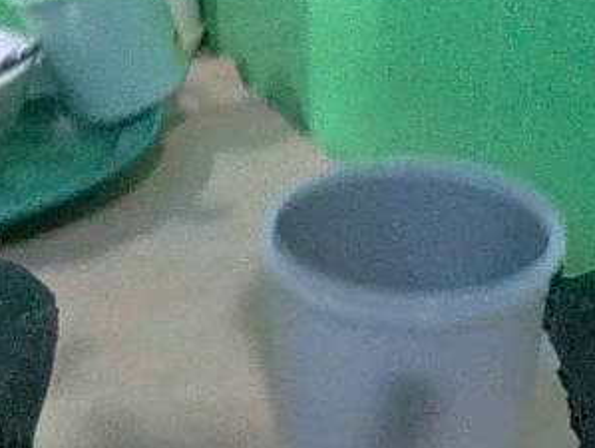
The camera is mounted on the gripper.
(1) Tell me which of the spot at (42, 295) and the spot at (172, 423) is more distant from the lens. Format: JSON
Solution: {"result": "spot at (172, 423)"}
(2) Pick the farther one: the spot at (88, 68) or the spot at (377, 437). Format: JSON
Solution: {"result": "spot at (88, 68)"}
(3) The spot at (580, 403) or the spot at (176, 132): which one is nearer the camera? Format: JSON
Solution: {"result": "spot at (580, 403)"}
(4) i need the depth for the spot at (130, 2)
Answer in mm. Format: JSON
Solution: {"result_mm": 396}
